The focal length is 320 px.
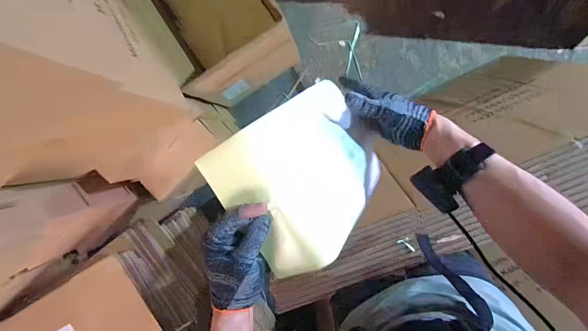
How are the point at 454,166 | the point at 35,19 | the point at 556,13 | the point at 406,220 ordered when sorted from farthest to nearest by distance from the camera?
the point at 556,13
the point at 406,220
the point at 35,19
the point at 454,166

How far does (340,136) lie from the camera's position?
0.49m

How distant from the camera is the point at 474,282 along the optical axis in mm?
602

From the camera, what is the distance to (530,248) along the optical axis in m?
0.39

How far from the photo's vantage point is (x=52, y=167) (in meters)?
0.79

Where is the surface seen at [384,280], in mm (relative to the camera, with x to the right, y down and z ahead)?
(226, 287, 794)

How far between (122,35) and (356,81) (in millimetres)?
1035

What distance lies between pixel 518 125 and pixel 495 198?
70.7 cm

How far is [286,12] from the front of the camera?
141.0 centimetres

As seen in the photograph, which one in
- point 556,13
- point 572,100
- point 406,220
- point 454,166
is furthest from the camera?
point 556,13

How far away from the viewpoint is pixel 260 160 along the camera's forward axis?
1.352ft

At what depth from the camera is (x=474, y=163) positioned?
421 mm

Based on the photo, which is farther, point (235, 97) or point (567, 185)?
point (235, 97)

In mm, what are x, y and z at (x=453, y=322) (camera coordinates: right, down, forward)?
(239, 233, 475)

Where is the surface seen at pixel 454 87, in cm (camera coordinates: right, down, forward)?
(68.3, -33.2, 134.9)

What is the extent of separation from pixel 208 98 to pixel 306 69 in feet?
1.73

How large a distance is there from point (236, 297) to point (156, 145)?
77.1 centimetres

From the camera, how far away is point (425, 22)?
1558mm

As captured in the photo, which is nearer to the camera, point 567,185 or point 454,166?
point 454,166

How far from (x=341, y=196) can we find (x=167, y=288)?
931mm

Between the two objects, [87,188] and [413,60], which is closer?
[87,188]

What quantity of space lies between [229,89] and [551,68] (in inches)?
44.73

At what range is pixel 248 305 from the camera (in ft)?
1.34
